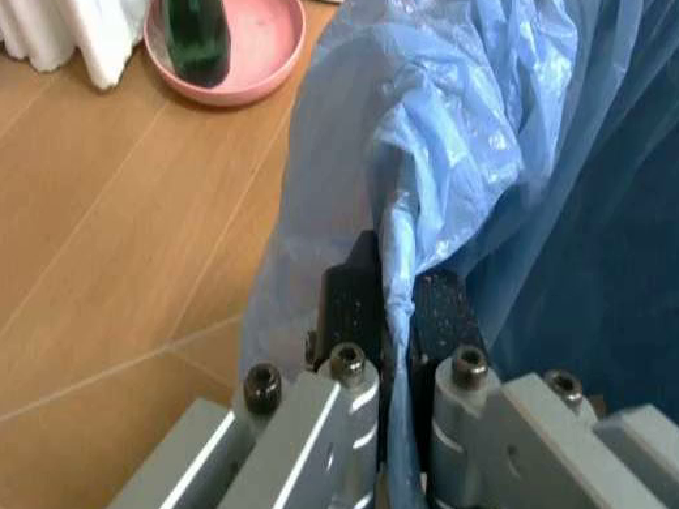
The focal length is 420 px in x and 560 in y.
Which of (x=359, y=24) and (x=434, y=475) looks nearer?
(x=434, y=475)

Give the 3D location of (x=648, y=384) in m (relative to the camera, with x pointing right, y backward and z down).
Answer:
(0.181, -0.242, 0.057)

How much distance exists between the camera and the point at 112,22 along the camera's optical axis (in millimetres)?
512

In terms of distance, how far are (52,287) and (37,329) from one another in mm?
34

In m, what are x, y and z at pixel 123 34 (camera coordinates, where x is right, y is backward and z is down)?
(-0.267, -0.531, -0.204)

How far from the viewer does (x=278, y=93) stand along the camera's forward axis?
22.28 inches

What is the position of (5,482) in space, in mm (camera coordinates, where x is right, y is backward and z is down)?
(-276, -356, 141)

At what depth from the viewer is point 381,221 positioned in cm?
10.7

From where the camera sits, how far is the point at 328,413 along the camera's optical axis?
0.074 metres

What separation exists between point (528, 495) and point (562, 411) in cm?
1.2

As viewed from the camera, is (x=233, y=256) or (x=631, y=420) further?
(x=233, y=256)

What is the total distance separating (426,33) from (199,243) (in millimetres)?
391

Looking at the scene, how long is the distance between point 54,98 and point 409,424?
23.20 inches

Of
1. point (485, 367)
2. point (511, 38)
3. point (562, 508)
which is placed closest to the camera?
point (562, 508)

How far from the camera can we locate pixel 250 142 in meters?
0.528

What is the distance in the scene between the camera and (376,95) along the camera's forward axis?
0.116 metres

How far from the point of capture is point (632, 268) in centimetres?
22.4

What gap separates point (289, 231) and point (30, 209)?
440mm

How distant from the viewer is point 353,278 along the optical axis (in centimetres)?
10.8

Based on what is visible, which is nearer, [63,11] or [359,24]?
[359,24]

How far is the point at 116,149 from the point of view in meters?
0.504

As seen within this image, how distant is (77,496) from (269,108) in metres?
0.375

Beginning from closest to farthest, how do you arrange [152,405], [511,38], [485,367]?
[485,367] → [511,38] → [152,405]
